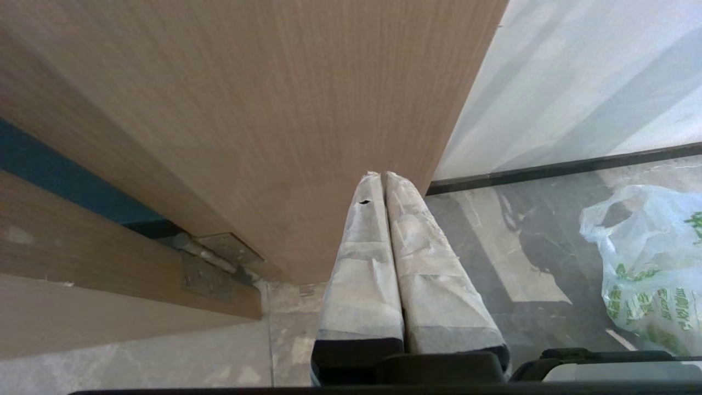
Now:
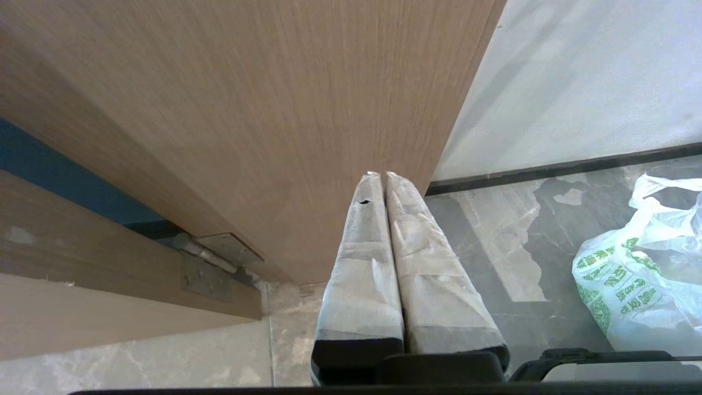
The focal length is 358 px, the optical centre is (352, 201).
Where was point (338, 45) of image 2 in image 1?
[339, 44]
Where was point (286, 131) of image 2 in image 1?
[287, 131]
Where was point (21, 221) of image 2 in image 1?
[19, 221]
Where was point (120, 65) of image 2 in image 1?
[119, 63]
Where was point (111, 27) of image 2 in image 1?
[111, 26]
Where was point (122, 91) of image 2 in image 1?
[122, 91]
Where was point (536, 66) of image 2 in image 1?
[536, 65]
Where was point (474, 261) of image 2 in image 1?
[474, 261]
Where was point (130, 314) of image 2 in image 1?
[130, 314]
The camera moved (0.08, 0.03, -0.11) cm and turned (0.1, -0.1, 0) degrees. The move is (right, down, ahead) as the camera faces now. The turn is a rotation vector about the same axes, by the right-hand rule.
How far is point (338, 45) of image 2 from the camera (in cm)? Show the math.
Same point in image 1: (339, 44)
Lens distortion: small
Without the rotation = (339, 44) rotated by (-0.1, 0.1, 0) degrees = (340, 45)
Shift in x = 340 - 338 = 2 px, too small to triangulate
Depth by eye ≈ 14.7 cm
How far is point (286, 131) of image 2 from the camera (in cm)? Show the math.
Same point in image 1: (287, 131)
Lens distortion: small
Without the rotation = (287, 131) rotated by (-0.1, 0.1, 0) degrees = (288, 132)
Shift in x = 288 - 286 = 2 px, too small to triangulate
Depth by eye ≈ 20.3 cm
